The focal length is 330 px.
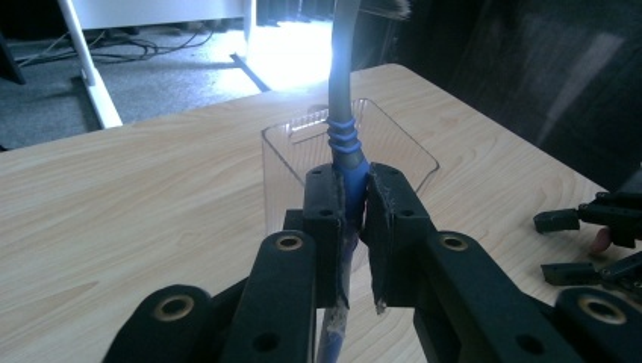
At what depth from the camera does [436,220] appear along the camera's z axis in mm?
354

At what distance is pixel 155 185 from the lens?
32.9cm

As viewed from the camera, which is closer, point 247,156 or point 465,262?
point 465,262

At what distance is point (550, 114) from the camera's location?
1.168 metres

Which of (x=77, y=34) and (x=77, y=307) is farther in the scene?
(x=77, y=34)

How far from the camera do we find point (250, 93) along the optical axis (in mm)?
1585

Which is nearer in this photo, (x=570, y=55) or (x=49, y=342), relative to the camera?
(x=49, y=342)

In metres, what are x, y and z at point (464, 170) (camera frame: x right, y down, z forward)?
(0.186, -0.015, 0.426)

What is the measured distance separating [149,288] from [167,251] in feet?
0.109

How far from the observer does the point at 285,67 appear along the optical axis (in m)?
1.831

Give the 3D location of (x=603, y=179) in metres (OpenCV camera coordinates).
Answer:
(0.948, -0.009, 1.094)

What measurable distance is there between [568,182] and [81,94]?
5.540 ft

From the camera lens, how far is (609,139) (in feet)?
3.447

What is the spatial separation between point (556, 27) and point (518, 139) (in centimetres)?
86.9

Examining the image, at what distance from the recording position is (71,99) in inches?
53.19

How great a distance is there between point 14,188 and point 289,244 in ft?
1.168

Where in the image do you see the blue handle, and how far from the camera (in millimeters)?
[345,155], 97 millimeters

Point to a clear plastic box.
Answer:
[402, 148]

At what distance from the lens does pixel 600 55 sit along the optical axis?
39.69 inches
